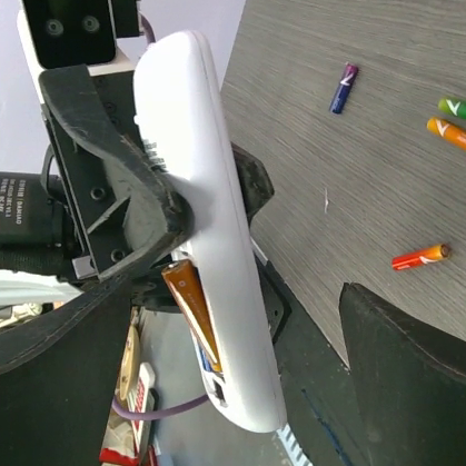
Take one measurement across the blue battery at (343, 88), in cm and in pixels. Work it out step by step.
Actual size ≈ 4.2 cm
Edges: (335, 112), (353, 64)
Apparent size = √((353 - 335)² + (112 - 64)²) = 51 px
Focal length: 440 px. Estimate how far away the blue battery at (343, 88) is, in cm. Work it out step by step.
Distance = focal length × actual size / apparent size = 440 × 4.2 / 51 = 36.2 cm
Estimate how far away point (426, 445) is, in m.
0.08
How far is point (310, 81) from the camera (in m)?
0.44
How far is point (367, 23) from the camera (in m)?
0.37
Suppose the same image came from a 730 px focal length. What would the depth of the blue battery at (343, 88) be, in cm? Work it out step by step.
Distance = focal length × actual size / apparent size = 730 × 4.2 / 51 = 60.1 cm
